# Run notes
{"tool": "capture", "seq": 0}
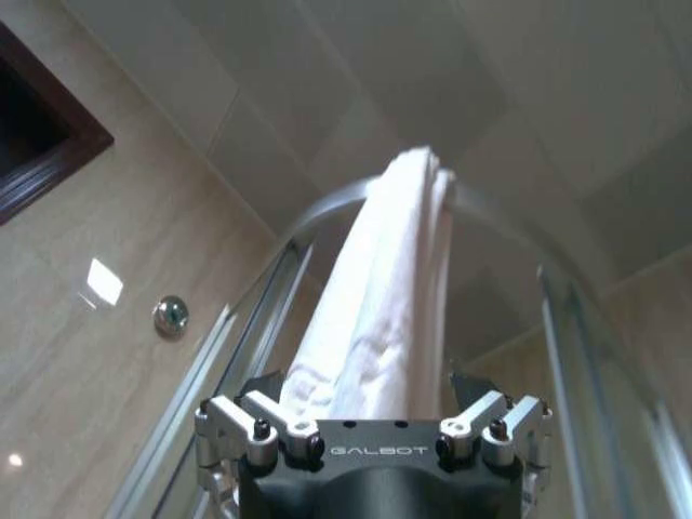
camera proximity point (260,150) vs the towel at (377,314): the towel at (377,314)
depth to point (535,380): 116.0cm
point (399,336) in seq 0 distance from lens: 31.1cm
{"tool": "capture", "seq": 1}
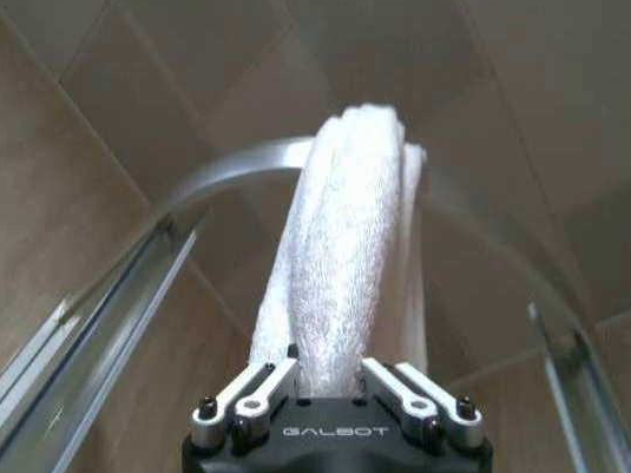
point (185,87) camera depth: 89.5cm
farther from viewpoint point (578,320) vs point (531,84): point (531,84)
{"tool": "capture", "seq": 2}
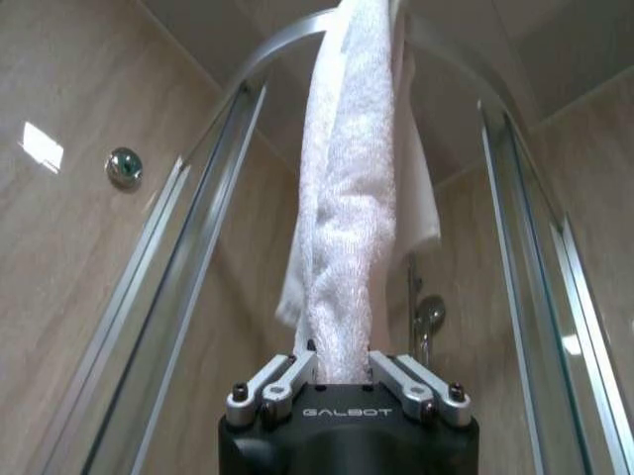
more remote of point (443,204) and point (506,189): point (443,204)
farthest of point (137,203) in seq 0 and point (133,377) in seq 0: point (137,203) in seq 0
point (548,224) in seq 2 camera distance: 84.6cm
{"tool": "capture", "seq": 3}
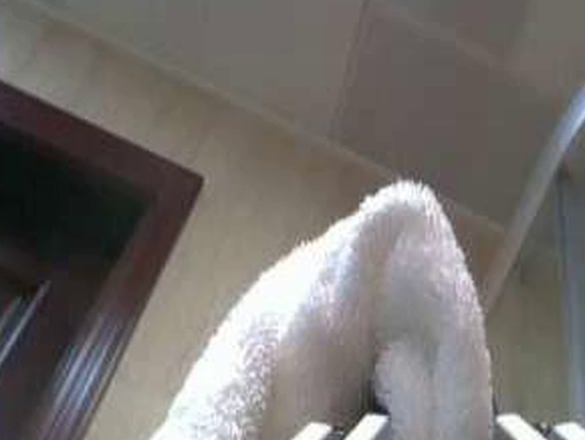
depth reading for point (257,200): 129.2cm
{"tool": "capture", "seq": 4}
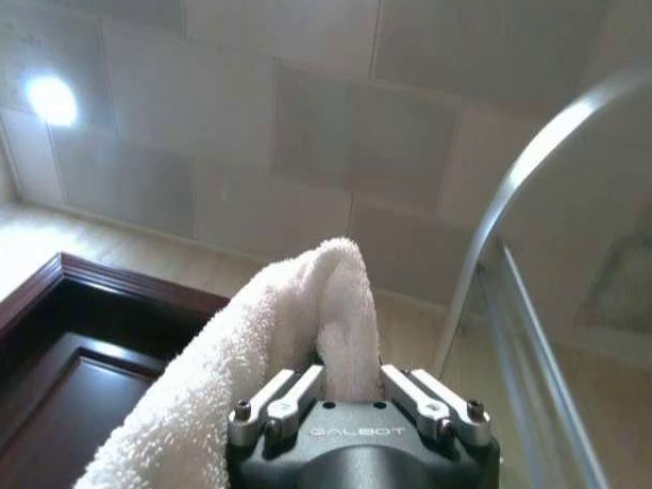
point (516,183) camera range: 72.5cm
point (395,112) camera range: 104.9cm
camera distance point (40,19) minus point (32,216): -27.8cm
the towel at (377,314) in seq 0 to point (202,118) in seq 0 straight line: 111.4cm
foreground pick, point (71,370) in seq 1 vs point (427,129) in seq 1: point (71,370) in seq 1
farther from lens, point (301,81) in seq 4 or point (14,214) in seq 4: point (14,214) in seq 4
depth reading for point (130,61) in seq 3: 142.0cm
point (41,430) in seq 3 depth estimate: 95.0cm
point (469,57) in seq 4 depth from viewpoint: 95.6cm
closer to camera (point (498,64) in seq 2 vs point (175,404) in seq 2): point (175,404) in seq 2
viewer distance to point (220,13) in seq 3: 131.2cm
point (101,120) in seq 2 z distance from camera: 93.4cm
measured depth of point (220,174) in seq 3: 130.8cm
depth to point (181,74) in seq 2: 117.2cm
